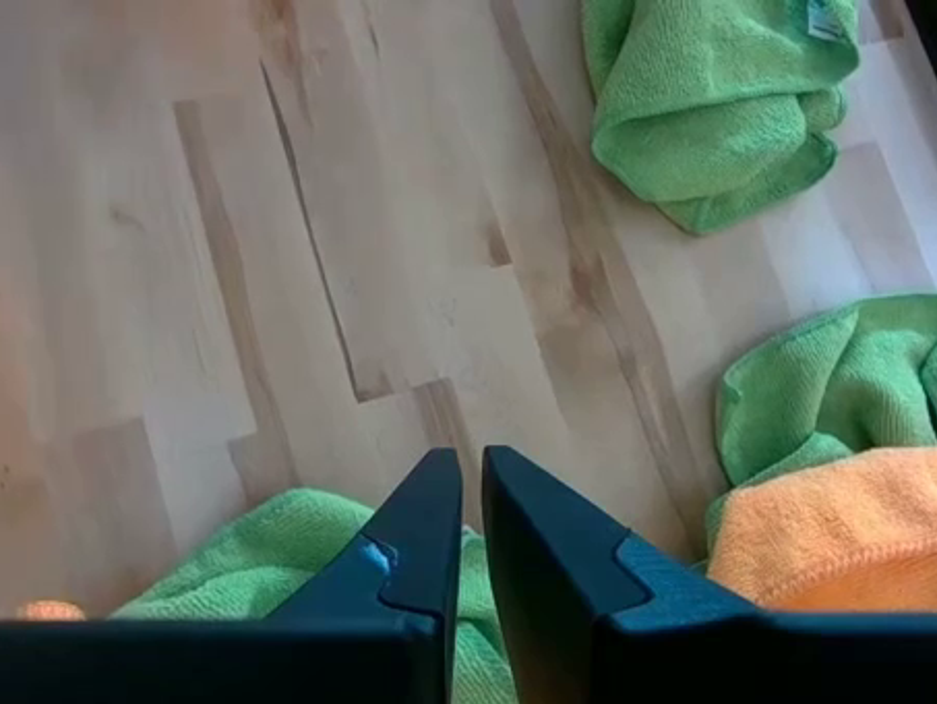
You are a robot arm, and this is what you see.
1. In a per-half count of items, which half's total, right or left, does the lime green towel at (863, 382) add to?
Right
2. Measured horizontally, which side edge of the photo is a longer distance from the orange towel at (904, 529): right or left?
Left
